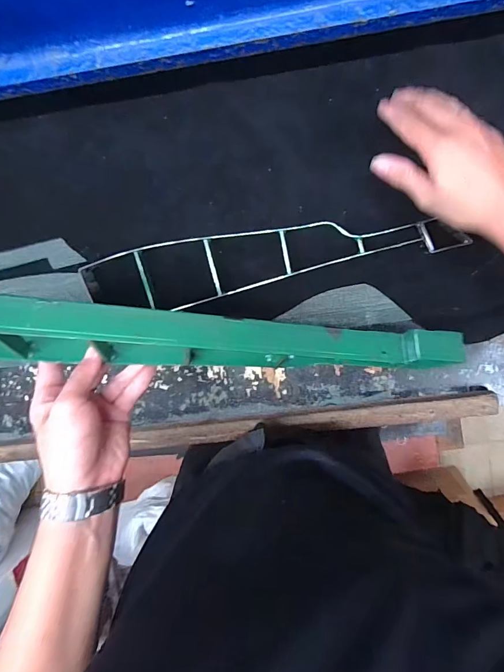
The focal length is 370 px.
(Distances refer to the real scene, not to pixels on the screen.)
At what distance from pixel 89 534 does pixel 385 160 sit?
429 millimetres

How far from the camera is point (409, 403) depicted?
50.0 cm

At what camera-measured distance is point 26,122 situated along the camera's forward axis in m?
0.493

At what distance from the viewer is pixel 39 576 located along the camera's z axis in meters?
0.334

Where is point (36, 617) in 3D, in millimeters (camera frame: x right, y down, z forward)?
(-166, 218, 332)

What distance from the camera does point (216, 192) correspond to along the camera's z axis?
48.3 cm

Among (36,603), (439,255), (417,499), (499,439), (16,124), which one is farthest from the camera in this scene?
(499,439)

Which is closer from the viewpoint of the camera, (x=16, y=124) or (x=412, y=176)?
(x=412, y=176)

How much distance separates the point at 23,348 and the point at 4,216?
26.6cm

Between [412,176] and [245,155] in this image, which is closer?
[412,176]

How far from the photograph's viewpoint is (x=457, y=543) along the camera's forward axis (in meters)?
1.173

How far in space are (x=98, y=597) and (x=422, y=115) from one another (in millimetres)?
513

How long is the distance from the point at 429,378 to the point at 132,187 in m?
0.482

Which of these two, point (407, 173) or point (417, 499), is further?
point (417, 499)

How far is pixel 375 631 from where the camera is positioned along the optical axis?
0.667ft

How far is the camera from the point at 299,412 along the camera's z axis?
542mm

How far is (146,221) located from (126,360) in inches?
8.10

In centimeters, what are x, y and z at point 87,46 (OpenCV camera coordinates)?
(-16.4, -29.2, 36.2)

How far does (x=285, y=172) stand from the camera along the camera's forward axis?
18.05 inches

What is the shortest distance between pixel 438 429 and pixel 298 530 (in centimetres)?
134.1

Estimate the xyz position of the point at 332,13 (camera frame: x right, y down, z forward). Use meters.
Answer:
(0.078, -0.313, 0.325)

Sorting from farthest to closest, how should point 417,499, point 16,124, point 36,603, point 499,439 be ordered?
point 499,439, point 417,499, point 16,124, point 36,603

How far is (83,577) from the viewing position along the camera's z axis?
343mm
